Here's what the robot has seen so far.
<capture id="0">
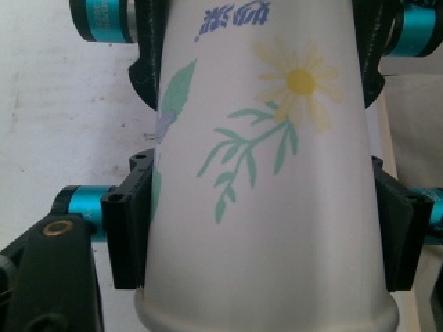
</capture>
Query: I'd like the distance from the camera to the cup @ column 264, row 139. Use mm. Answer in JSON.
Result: {"result_mm": 59}
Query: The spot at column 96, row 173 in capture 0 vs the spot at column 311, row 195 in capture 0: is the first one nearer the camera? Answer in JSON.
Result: {"result": false}
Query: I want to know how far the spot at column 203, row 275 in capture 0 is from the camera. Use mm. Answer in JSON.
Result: {"result_mm": 63}
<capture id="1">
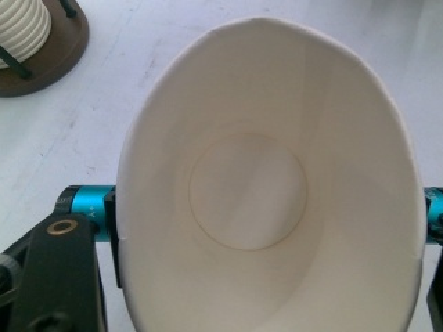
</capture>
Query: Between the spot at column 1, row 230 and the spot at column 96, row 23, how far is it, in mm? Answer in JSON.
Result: {"result_mm": 179}
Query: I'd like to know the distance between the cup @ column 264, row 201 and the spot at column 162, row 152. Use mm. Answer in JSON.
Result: {"result_mm": 47}
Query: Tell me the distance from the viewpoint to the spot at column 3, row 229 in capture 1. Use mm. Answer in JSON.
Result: {"result_mm": 190}
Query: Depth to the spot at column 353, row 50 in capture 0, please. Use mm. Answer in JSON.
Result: {"result_mm": 70}
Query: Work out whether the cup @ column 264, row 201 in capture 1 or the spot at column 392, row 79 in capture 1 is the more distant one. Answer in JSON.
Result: {"result": "spot at column 392, row 79 in capture 1"}
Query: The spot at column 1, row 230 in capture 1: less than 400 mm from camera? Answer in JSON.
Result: {"result": true}
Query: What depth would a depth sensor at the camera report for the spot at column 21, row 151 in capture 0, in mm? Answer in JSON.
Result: {"result_mm": 208}
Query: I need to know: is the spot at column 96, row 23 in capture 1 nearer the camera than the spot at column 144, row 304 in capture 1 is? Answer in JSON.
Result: {"result": false}
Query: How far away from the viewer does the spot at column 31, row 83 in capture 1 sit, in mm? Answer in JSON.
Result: {"result_mm": 223}
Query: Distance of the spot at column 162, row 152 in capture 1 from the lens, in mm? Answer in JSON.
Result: {"result_mm": 89}
